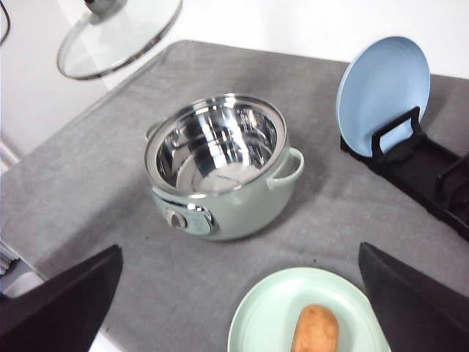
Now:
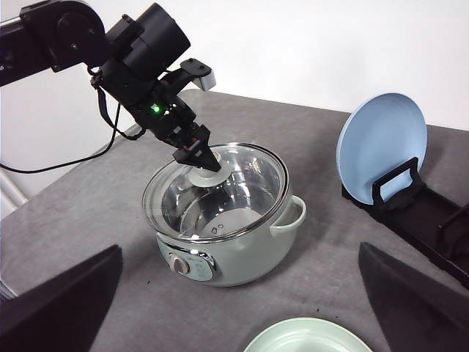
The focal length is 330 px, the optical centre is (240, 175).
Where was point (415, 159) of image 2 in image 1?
[417, 109]
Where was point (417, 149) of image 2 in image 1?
[419, 97]
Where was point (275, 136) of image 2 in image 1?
[272, 88]
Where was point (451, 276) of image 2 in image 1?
[448, 225]
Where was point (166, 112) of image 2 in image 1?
moved
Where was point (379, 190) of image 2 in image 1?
[378, 142]
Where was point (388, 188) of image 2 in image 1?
[388, 140]
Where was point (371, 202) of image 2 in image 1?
[370, 155]
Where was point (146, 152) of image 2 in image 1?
[139, 108]
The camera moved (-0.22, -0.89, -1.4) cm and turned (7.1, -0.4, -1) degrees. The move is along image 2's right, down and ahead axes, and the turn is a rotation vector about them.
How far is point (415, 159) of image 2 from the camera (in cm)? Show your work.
Match in image 1: (417, 109)
Lens distortion: small
Corrected for the turn = (417, 109) rotated by (-7.1, 0.4, 1) degrees = (418, 154)
Disparity in y = 154 - 159 = -5 px, too small to triangulate
Depth by eye ≈ 59.3 cm
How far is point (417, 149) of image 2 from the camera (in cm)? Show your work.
Match in image 1: (419, 97)
Lens distortion: small
Corrected for the turn = (419, 97) rotated by (-7.1, 0.4, 1) degrees = (419, 142)
Disparity in y = 142 - 149 = -7 px, too small to triangulate
Depth by eye ≈ 61.8 cm
